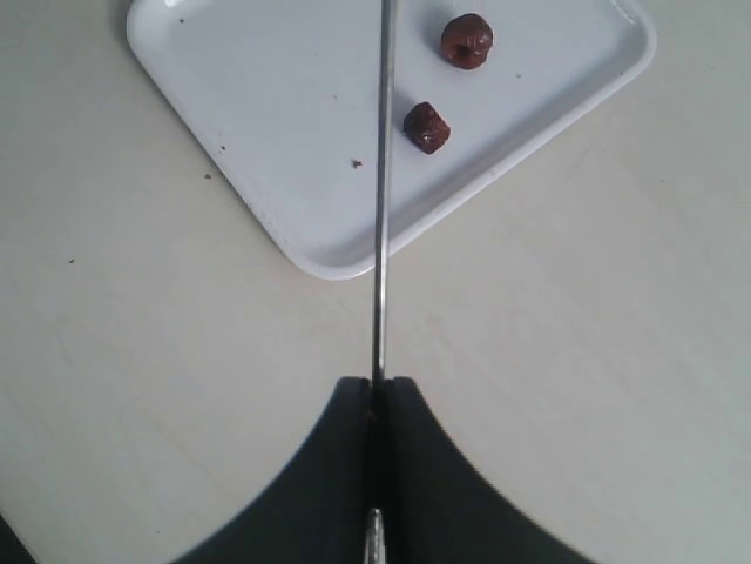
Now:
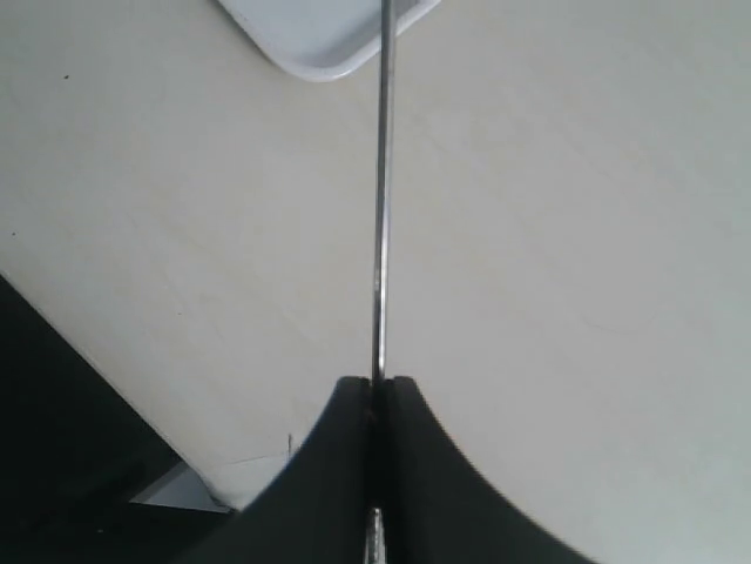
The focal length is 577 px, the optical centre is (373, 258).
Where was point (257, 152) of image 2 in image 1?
[258, 352]
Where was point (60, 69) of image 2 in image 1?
[64, 254]
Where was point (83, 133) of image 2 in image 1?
[78, 323]
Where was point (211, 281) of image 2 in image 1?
[192, 498]
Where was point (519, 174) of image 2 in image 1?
[534, 392]
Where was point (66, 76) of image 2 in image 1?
[68, 262]
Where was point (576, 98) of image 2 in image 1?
[596, 312]
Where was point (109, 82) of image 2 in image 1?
[113, 271]
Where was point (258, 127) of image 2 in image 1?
[263, 325]
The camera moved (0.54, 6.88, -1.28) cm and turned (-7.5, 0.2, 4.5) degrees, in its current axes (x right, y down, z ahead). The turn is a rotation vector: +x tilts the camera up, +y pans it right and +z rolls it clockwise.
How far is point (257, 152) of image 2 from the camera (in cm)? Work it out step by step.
Same point in image 1: (258, 352)
Lens distortion: small
Without the rotation = (258, 352) rotated by (7.5, -0.2, -4.5) degrees = (262, 284)
Disparity in y = 284 - 152 = 132 px
Pixels from centre = 284 - 258 = 26 px
Depth = (focal length * move down - pixels from centre * move ahead) / disparity = (577 * 6.88 - 26 * (-1.28)) / 132 = (3969.76 - (-33.28)) / 132 = 4003.04 / 132 = 30.3 cm
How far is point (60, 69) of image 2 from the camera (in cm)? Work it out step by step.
Same point in image 1: (64, 254)
Lens distortion: small
Without the rotation = (64, 254) rotated by (7.5, -0.2, -4.5) degrees = (57, 203)
Disparity in y = 203 - 69 = 134 px
Pixels from centre = 203 - 258 = -55 px
Depth = (focal length * move down - pixels from centre * move ahead) / disparity = (577 * 6.88 - (-55) * (-1.28)) / 134 = (3969.76 - 70.4) / 134 = 3899.36 / 134 = 29.1 cm
